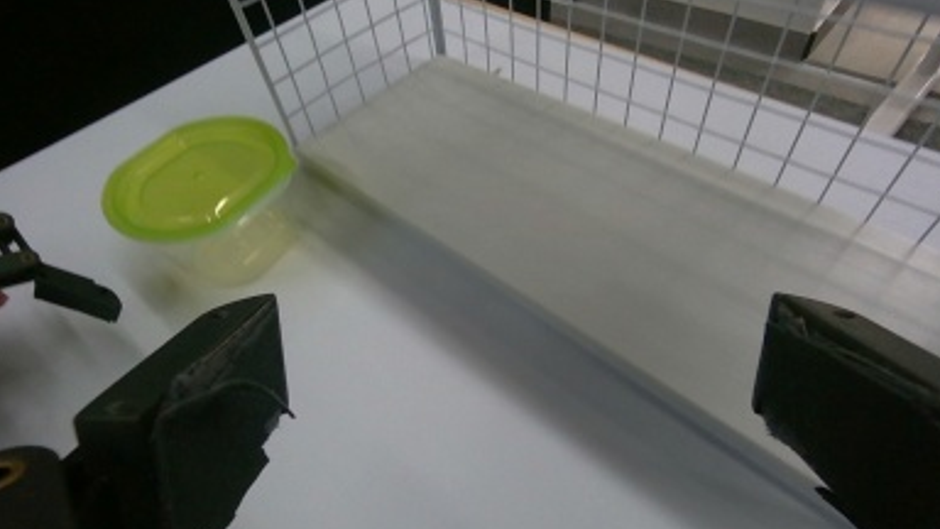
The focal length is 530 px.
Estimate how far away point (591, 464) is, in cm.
24.1
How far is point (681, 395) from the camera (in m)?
0.239
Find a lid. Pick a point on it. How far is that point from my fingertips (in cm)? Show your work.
Where the fingertips would meet: at (516, 317), depth ≈ 11.2 cm
Lid: at (199, 177), depth ≈ 30.7 cm
Ahead = object depth - fingertip depth = 30.7 - 11.2 = 19.5 cm
Right of the fingertips ≈ -16.8 cm
Down from the fingertips ≈ -6.9 cm
Straight-line distance = sqrt(ahead^2 + right^2 + down^2) = sqrt(19.5^2 + (-16.8)^2 + (-6.9)^2) = 26.6 cm
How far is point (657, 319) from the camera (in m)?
0.264
